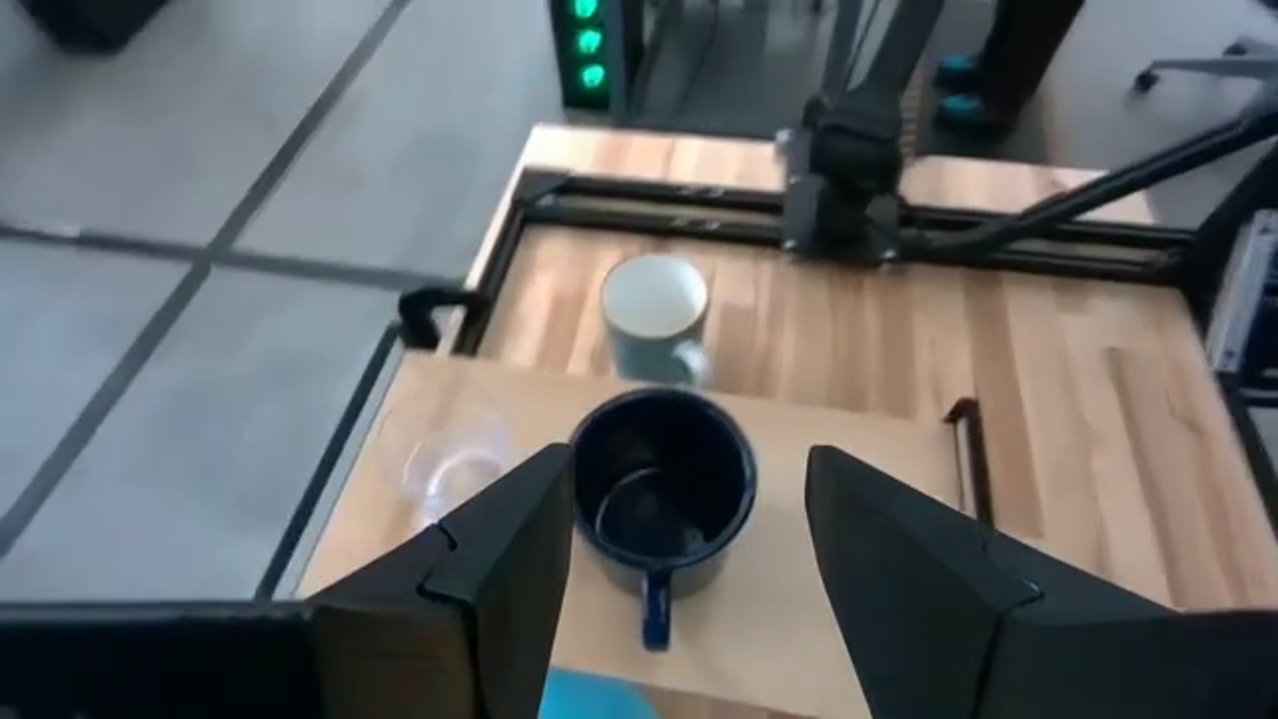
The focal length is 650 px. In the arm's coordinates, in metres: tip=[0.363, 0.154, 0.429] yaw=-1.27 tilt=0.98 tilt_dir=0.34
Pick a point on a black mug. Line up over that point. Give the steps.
Black mug: pixel (663, 480)
Going straight down, the gripper lands: below the picture
Error right in the picture ≈ -0.016 m
Error up in the picture ≈ 0.137 m
Picture right, in the arm's axes = (cos(yaw), sin(yaw)) = (cos(-1.27), sin(-1.27)) = (0.296, -0.955)
Picture up, in the arm's axes = (-sin(yaw), cos(yaw)) = (0.955, 0.296)
Move = error right · picture right + error up · picture up = -0.016 · (0.296, -0.955) + 0.137 · (0.955, 0.296) = (0.126, 0.056) m
New position = tip + move = (0.363, 0.154) + (0.126, 0.056) = (0.489, 0.210) m
Distance to move = √(0.126² + 0.056²) = 0.138 m
Lined up before moving (within 0.02 m)? 0.138 ≥ 0.02, so no
